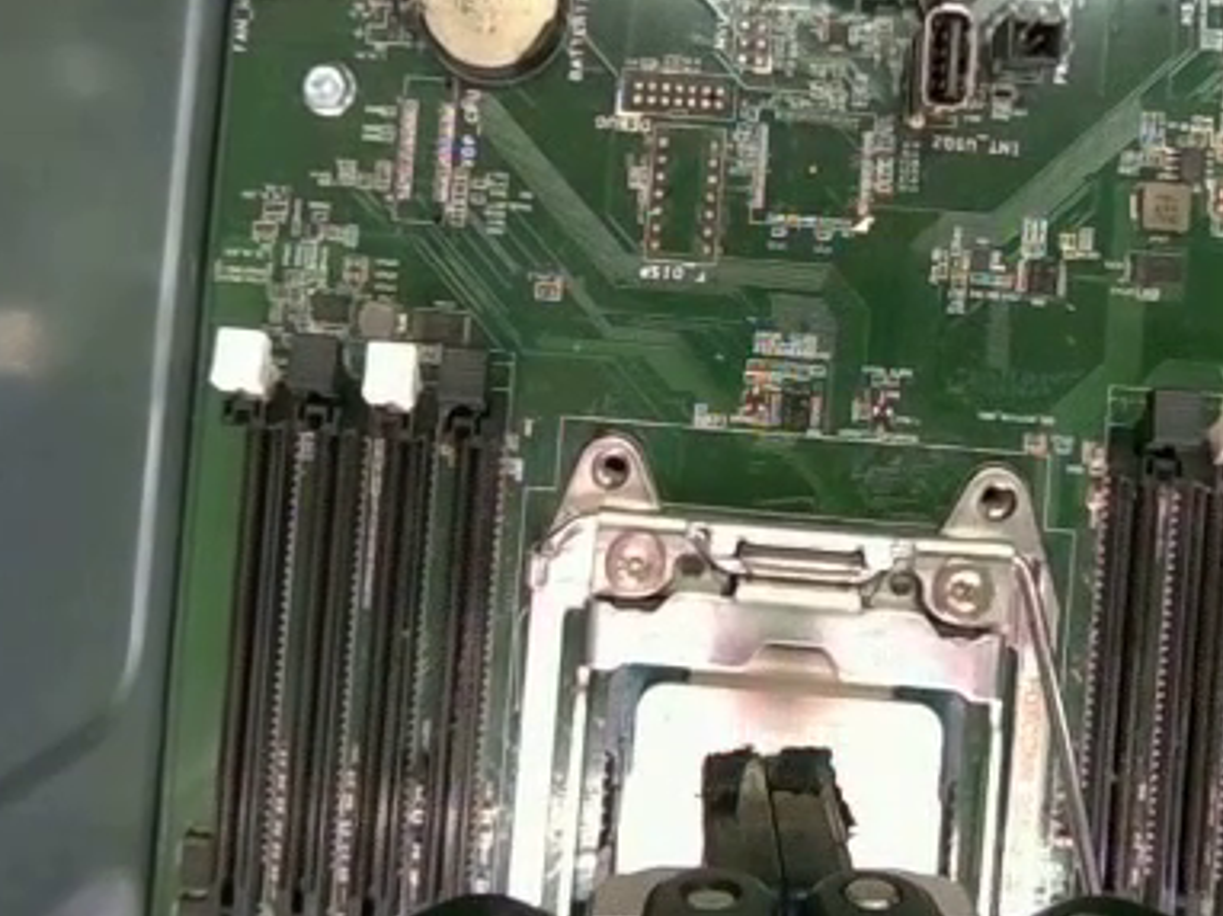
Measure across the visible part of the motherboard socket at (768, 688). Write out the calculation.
True span ≈ 7.8 cm
Edges: (522, 669), (1065, 712)
Span in pixels = √((1065 − 522)² + (712 − 669)²) = 545 px
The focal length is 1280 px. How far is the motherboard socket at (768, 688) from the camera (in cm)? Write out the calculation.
Distance = focal length × true span / span in pixels = 1280 × 7.8 / 545 = 18.3 cm
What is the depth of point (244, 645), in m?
0.181
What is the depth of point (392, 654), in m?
0.183
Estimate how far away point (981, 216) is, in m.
0.185
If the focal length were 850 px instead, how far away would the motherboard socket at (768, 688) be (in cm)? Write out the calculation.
Distance = focal length × true span / span in pixels = 850 × 7.8 / 545 = 12.2 cm
